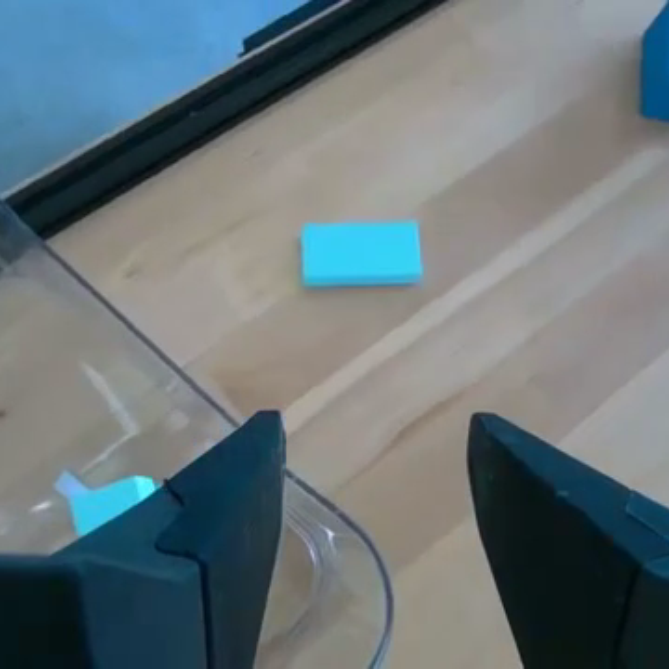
The along-axis distance from the fingertips to the mint-teal block at <355, 253> works out to 0.214 metres.
